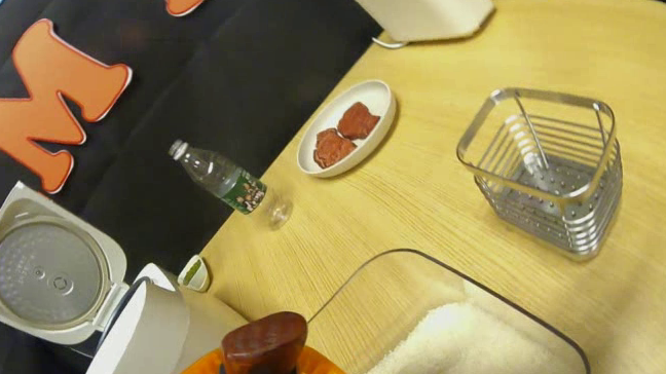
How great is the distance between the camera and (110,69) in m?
0.528

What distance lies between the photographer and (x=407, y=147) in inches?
17.28

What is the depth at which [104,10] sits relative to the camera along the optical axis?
47.1cm

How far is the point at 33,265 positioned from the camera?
0.323 metres

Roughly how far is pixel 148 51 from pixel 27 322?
63.7 centimetres

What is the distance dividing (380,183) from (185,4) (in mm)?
561

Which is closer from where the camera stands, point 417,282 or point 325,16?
point 417,282

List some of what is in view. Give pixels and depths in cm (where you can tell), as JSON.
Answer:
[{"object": "rice cooker", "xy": [134, 350], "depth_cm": 19.6}, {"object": "rice container", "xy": [487, 366]}, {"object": "chopstick holder", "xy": [544, 171]}, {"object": "wooden spoon", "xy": [265, 342], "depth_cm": 9.4}]

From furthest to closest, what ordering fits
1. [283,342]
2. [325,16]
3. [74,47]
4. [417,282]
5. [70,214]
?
[325,16] → [74,47] → [70,214] → [417,282] → [283,342]

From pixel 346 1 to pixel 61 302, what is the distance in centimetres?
90.5

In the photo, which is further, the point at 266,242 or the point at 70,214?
the point at 266,242

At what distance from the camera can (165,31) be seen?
54.6 cm

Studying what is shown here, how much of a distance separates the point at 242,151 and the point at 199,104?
0.502 ft

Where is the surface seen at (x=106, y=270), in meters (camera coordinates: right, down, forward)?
(-0.348, 0.151, 0.412)

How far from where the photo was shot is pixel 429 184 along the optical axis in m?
0.371

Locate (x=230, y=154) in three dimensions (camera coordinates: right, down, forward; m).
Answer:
(-0.224, -0.083, 0.704)

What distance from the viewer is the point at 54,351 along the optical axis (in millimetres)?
559

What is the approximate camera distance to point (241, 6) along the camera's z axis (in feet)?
1.918
